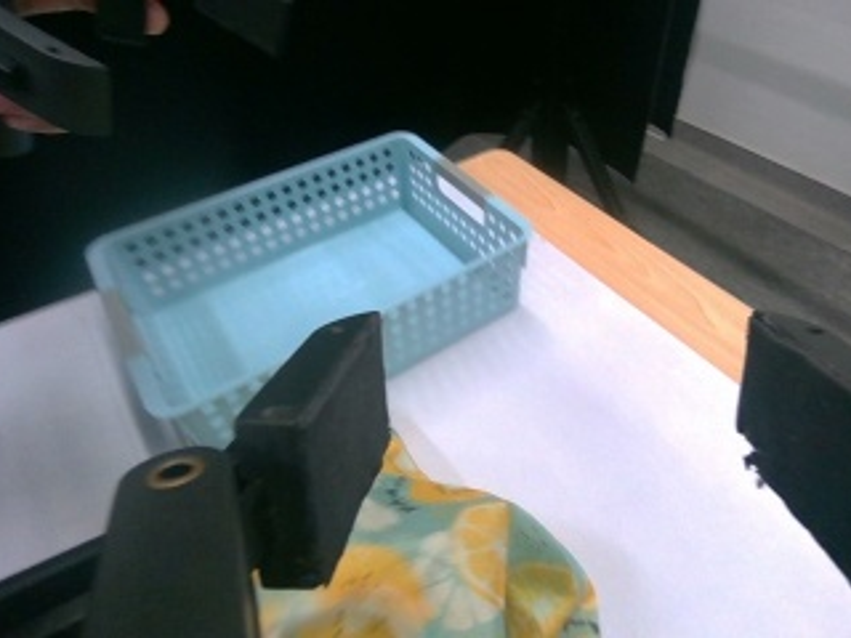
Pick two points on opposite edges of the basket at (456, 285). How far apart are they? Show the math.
True span ~ 29.8 cm
Opposite edges: (119, 355), (517, 214)
Span in pixels = sqrt((517 - 119)**2 + (355 - 214)**2) = 422 px
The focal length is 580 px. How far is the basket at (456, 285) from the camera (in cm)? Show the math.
Distance from the camera = focal length * true span / span in pixels = 580 * 29.8 / 422 = 41.0 cm
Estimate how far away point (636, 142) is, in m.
1.415
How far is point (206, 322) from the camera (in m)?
0.502
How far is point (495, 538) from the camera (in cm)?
26.2
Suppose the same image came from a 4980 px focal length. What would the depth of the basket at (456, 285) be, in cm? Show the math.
Distance from the camera = focal length * true span / span in pixels = 4980 * 29.8 / 422 = 351.7 cm
